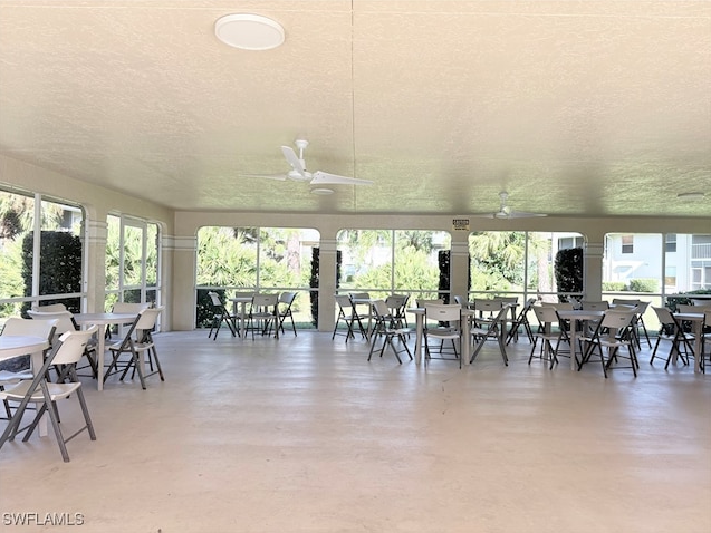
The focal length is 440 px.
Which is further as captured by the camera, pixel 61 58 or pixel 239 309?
pixel 239 309

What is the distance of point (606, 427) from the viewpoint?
137 inches

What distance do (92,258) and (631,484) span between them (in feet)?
21.9

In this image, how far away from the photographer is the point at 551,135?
3.65 m

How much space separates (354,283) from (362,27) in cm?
751

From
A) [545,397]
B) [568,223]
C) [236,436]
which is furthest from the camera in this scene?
[568,223]

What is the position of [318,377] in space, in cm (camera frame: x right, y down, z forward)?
(-42, 127, 499)

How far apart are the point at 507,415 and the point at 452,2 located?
3191mm

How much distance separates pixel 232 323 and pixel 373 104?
643 centimetres

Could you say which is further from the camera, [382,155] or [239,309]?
[239,309]

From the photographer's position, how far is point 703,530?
213 cm

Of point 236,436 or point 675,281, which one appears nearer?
point 236,436

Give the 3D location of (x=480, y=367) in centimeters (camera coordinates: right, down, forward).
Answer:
(161, 131, 565)

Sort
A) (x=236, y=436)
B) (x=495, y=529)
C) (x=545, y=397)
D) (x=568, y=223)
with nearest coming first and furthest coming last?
(x=495, y=529) < (x=236, y=436) < (x=545, y=397) < (x=568, y=223)

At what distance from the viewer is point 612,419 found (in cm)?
368

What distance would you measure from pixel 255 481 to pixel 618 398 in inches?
143

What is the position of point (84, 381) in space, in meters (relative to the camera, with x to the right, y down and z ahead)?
(-2.89, 1.23, 4.64)

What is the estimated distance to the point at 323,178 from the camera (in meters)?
3.91

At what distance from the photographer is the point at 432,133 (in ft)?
12.0

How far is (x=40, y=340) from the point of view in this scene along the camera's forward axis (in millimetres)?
3057

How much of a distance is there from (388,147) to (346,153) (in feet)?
1.44

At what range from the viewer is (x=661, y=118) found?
3.21 metres

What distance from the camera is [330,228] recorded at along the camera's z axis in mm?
9116
